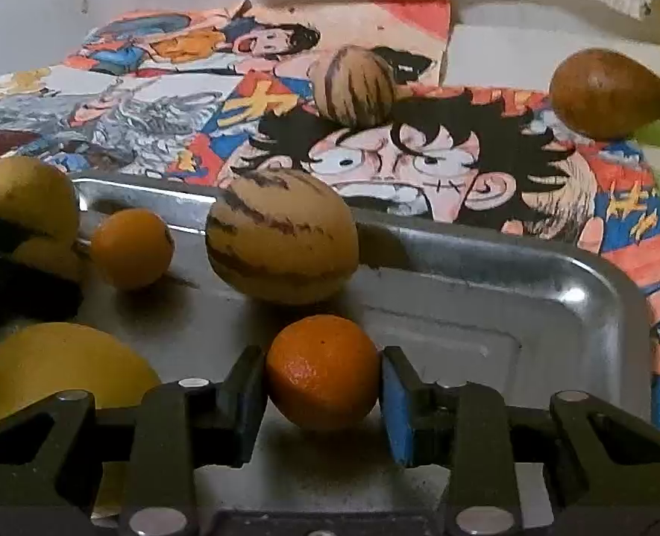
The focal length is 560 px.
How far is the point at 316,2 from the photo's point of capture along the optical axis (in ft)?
1.608

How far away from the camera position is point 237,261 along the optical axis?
0.611ft

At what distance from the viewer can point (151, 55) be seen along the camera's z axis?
46.3 centimetres

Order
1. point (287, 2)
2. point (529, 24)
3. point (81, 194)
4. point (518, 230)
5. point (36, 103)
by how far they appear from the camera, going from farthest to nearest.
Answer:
point (287, 2), point (529, 24), point (36, 103), point (81, 194), point (518, 230)

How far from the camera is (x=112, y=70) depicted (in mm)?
439

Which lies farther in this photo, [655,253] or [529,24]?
[529,24]

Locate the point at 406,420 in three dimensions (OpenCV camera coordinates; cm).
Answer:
(1.5, 3.0, 10.6)

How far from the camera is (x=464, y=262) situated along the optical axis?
215mm

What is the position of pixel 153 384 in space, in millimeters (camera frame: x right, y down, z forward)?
(-47, 32, 143)

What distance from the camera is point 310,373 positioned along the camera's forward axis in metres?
0.135

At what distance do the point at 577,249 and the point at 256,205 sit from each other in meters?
0.122

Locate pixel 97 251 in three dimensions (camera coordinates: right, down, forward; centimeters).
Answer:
(-9.5, -0.6, 21.4)

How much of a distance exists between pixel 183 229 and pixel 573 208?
187mm

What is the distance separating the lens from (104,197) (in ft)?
0.915

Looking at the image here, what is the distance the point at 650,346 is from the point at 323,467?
0.383 feet

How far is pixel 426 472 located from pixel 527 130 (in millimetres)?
224

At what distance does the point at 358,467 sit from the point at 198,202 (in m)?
0.150

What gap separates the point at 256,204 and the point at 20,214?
0.107 m

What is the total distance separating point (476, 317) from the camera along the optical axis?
0.201m

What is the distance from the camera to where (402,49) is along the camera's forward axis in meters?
0.424

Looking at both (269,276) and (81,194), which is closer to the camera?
(269,276)

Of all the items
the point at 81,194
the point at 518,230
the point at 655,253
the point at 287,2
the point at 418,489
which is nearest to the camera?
the point at 418,489

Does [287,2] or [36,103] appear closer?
[36,103]
